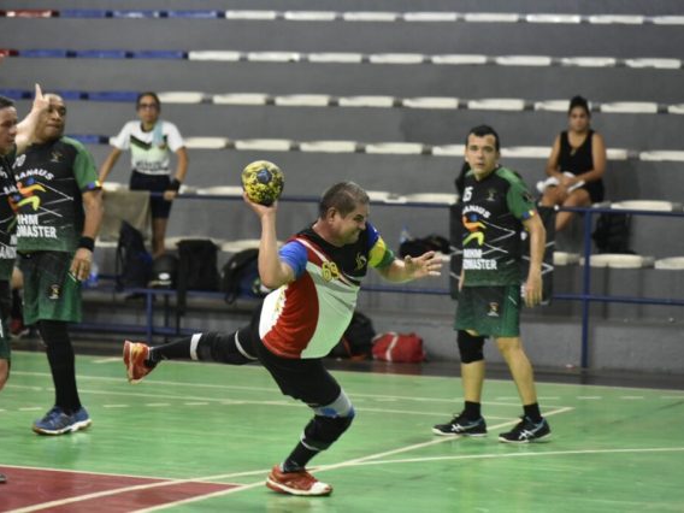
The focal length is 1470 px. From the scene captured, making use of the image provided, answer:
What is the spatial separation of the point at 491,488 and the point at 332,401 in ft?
3.54

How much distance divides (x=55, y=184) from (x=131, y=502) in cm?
328

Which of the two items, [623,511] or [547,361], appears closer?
[623,511]

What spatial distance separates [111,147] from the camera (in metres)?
19.8

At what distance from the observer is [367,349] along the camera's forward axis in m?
15.7

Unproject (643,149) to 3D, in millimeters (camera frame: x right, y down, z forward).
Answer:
(3745, -1323, 18228)

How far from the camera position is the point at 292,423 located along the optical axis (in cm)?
1074

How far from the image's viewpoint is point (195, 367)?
14791 millimetres

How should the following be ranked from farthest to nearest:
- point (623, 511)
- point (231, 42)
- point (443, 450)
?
point (231, 42)
point (443, 450)
point (623, 511)

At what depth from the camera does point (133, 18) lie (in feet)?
72.3

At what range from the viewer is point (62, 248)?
32.9 feet

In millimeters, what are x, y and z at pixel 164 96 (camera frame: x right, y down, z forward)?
(-2477, -2225, 20488)

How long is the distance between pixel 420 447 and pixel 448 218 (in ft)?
24.8

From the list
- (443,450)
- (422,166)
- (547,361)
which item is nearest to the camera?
(443,450)

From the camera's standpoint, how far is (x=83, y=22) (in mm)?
22178

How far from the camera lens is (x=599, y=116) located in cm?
1840

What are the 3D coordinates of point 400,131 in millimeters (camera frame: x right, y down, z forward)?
(768, -1639, 19311)

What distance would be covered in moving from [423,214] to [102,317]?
3954 mm

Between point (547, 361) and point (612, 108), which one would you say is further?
point (612, 108)

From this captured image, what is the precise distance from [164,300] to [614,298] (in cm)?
515

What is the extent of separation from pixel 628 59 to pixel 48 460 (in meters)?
12.9

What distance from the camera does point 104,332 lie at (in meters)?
17.4
